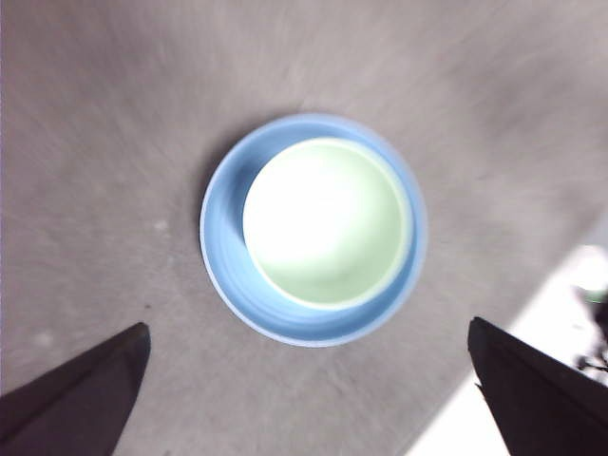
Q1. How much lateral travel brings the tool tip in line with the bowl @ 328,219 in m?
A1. 0.015 meters to the right

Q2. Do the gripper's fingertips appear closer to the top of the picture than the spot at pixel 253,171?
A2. no

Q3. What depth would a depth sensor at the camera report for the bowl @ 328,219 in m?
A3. 0.399 meters

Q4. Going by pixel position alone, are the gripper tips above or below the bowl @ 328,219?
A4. below

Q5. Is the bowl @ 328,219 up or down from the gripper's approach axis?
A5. down

